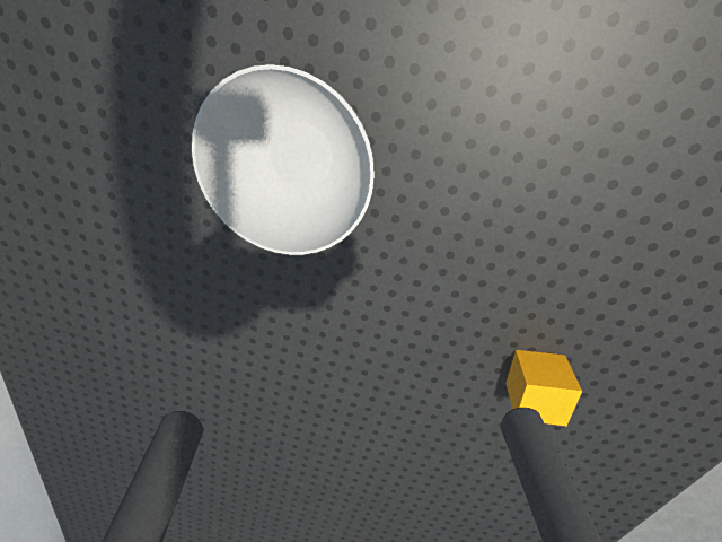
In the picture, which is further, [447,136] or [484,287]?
[484,287]

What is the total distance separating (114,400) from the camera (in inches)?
26.23

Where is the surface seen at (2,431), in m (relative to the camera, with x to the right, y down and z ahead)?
(-0.721, 0.324, 0.747)

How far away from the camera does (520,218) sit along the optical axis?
1.306ft

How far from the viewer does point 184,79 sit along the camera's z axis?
377mm

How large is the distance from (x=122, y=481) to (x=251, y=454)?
1.179 ft

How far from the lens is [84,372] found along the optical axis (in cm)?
63.8

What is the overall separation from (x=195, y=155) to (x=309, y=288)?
20.9cm

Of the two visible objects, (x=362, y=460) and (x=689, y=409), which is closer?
(x=689, y=409)

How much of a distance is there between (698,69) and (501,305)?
0.915 feet

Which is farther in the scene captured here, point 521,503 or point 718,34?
point 521,503

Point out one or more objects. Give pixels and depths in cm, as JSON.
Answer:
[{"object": "bowl", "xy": [282, 159], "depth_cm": 40.0}, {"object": "cube", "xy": [544, 385], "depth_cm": 43.2}]

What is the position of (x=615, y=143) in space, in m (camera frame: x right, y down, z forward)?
(0.240, -0.120, 0.350)

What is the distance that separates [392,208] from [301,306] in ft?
0.61

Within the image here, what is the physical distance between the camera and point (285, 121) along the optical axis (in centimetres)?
37.9

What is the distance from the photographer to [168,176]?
0.43 metres

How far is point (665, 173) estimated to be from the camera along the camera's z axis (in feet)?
1.17

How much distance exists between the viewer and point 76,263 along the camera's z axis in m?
0.52
